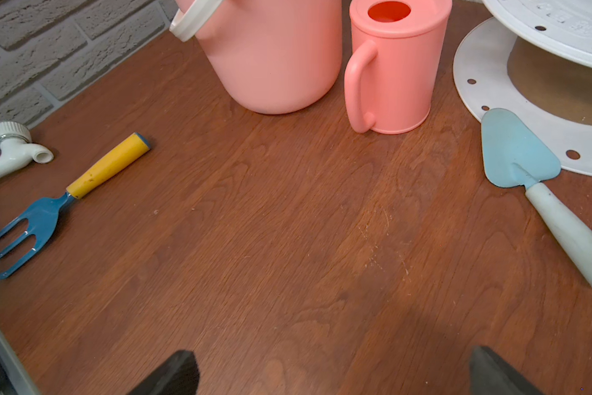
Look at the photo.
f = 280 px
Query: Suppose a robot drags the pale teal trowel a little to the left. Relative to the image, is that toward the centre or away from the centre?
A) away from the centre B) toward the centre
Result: B)
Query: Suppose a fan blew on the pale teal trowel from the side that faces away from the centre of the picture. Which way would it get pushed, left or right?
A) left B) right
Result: A)
